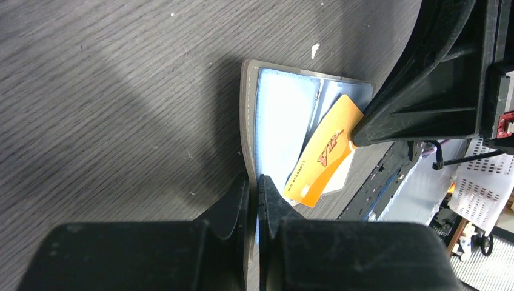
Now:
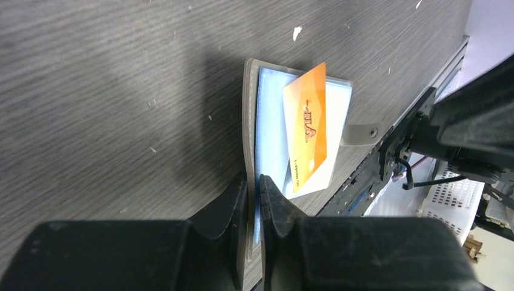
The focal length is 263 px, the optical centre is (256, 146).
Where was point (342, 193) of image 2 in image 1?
[370, 182]
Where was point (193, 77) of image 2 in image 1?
[219, 123]
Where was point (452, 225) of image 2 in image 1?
[489, 192]
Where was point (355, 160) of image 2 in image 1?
[382, 149]
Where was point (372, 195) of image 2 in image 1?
[401, 177]
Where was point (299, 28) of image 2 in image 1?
[317, 45]
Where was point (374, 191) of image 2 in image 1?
[404, 173]
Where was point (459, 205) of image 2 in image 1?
[498, 171]
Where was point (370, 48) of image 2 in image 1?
[393, 38]
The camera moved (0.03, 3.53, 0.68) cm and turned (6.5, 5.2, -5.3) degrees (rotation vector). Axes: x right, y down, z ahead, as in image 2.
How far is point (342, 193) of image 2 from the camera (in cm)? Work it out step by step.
In image 1: (370, 182)
Lens distortion: small
Corrected for the turn = (370, 182) rotated by (-6.5, -5.2, 5.3) degrees = (340, 221)
Parallax in y = 221 − 193 = 28 px
Pixels from centre = 221 − 146 = 75 px
Depth = (focal length × move down − pixels from centre × move ahead) ÷ parallax = (263 × 3.53 − 75 × 0.68) ÷ 28 = (928.39 − 51) ÷ 28 = 877.39 ÷ 28 = 31.3 cm
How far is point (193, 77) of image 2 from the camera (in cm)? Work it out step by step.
In image 1: (219, 123)
Lens distortion: small
Corrected for the turn = (219, 123) rotated by (-6.5, -5.2, 5.3) degrees = (195, 148)
Parallax in y = 148 − 77 = 71 px
Pixels from centre = 148 − 146 = 2 px
Depth = (focal length × move down − pixels from centre × move ahead) ÷ parallax = (263 × 3.53 − 2 × 0.68) ÷ 71 = (928.39 − 1.36) ÷ 71 = 927.03 ÷ 71 = 13.1 cm
